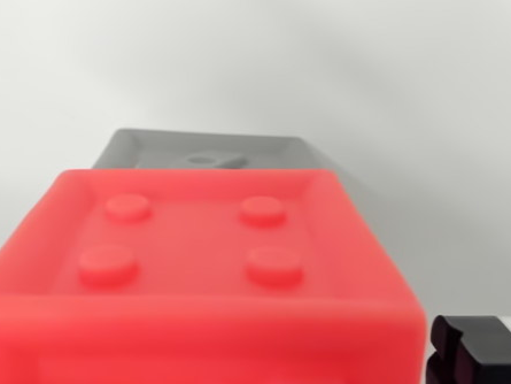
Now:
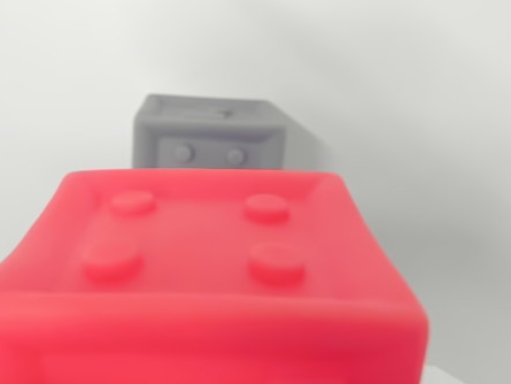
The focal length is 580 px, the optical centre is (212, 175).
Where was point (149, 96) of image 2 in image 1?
[121, 130]
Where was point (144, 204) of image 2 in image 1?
moved
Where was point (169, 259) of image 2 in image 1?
moved
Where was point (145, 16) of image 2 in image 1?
[109, 9]
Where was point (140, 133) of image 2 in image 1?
hidden
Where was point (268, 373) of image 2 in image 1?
moved
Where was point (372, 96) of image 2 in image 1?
[460, 131]
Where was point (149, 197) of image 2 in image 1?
moved
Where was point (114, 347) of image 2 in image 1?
moved
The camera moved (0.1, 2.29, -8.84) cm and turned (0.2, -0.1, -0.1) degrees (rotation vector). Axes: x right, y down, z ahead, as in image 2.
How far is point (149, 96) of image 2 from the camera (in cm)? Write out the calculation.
In image 1: (121, 130)
Lens distortion: small
With the camera's turn undone = (121, 130) rotated by (-0.2, 0.1, 0.1) degrees = (122, 132)
Parallax in y = 132 - 96 = 36 px
Pixels from centre = 132 - 175 = -43 px
Depth = (focal length · move down - pixels from centre · move ahead) / parallax = (580 · 2.29 - (-43) · (-8.84)) / 36 = (1328.2 - 380.12) / 36 = 948.08 / 36 = 26.3 cm
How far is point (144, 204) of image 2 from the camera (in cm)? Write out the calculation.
In image 1: it moved, so can't triangulate
Depth ≈ 9.9 cm
